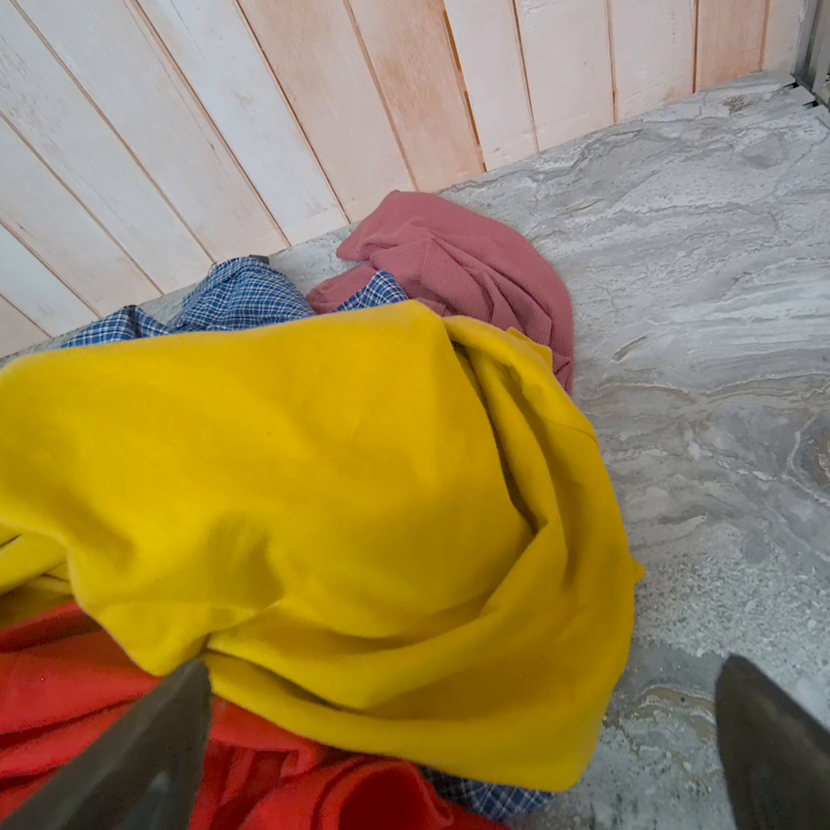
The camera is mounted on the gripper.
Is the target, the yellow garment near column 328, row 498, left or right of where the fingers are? left
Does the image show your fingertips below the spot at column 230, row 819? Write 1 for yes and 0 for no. 0
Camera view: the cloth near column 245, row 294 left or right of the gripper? left
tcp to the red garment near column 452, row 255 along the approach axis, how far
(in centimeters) 28.2
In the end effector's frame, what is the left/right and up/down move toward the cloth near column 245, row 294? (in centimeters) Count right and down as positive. [-15.6, 2.8]
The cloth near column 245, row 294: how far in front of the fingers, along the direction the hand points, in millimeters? 318
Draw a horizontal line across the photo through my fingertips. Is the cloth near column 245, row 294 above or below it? above
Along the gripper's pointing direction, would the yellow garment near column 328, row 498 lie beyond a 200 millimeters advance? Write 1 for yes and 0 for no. 0
